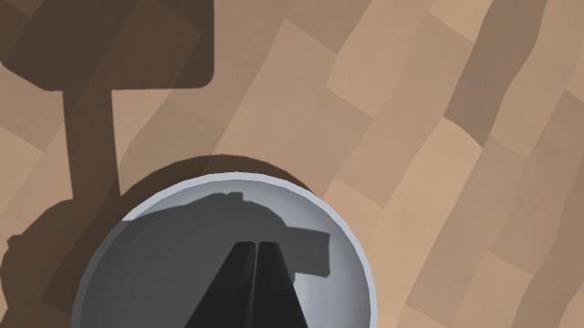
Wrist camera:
How close are the fingertips to the bowl at column 197, row 239, distance-wise? (in cm) 6.9
Is the spot at pixel column 95, row 62 leftward or rightward of the gripper? left
Find: distance between gripper tips and the spot at pixel column 479, row 255. (in cm) 15.2
How far ahead, along the approach direction, is the spot at pixel column 95, row 62 from the gripper fingers? (in cm) 8.7
The spot at pixel column 367, row 11 sits on which side of the fingers, left or right? right
Suppose you drive the end effector forward by 9 cm. Would you still come up short of the spot at pixel column 367, row 11? Yes
